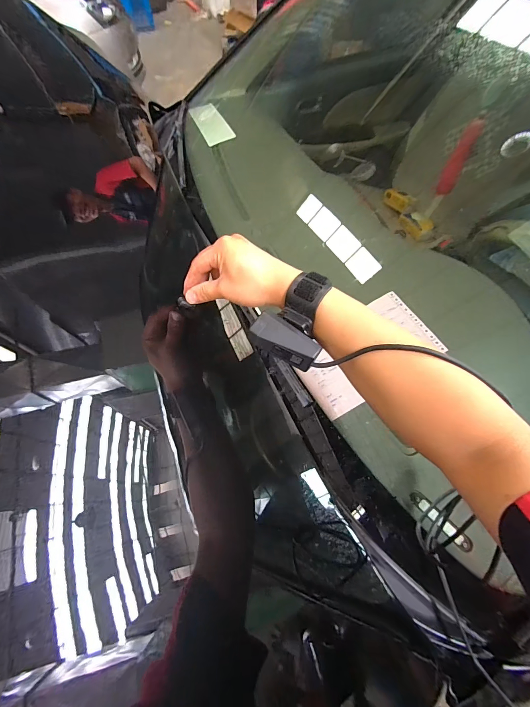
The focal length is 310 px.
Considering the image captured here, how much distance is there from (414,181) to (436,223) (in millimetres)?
231

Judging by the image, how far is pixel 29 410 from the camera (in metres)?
1.946

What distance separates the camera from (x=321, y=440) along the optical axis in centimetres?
49.8

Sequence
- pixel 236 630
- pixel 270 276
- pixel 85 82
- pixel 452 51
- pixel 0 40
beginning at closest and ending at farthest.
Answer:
1. pixel 270 276
2. pixel 236 630
3. pixel 452 51
4. pixel 0 40
5. pixel 85 82

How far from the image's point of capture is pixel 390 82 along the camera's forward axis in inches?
60.36

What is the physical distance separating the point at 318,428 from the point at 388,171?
5.058 feet

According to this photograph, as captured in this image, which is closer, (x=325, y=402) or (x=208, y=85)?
(x=325, y=402)

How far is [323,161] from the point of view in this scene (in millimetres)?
1716

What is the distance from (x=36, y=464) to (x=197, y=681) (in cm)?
225.0

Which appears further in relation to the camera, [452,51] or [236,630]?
[452,51]

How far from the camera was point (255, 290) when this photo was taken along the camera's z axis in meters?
0.322

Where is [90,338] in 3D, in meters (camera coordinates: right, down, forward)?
(-1.240, -0.107, 2.213)

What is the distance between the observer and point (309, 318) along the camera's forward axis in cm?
30.8

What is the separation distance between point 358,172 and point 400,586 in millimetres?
1778

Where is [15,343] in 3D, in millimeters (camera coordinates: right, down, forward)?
(-1716, -71, 2148)

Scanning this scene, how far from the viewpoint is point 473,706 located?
17.18 inches

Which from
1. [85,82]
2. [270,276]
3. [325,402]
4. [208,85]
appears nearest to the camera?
[270,276]

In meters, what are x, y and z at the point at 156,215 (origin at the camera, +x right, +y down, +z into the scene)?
(-0.370, -0.469, 1.063)

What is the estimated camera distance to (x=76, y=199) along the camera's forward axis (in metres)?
1.636

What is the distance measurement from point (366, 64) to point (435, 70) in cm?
51.8

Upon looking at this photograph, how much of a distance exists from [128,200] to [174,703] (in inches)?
65.59

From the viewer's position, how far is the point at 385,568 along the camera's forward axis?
0.449 metres

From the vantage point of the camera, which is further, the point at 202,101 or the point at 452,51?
the point at 452,51
